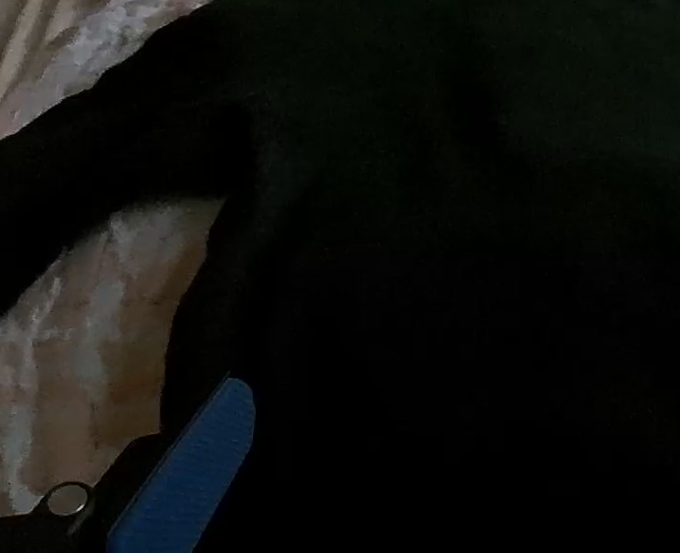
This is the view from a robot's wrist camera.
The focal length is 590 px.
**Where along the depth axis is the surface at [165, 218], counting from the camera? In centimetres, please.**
The depth is 25.1 centimetres.

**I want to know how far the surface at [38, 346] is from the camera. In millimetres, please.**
I'd estimate 228 millimetres.

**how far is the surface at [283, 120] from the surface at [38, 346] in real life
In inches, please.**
Just about 5.9 inches.

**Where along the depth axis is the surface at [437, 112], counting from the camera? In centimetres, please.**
Approximately 25.8 centimetres.

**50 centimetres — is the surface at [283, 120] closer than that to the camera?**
yes

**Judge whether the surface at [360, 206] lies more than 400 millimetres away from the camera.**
no

